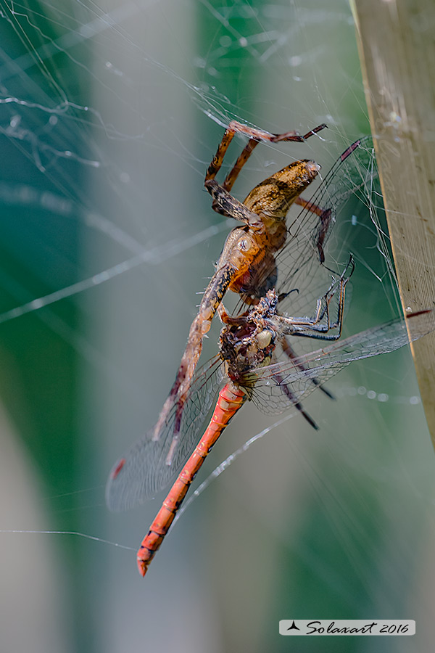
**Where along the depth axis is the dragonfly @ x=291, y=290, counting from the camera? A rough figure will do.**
5 cm

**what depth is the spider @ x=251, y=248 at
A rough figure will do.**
5 cm

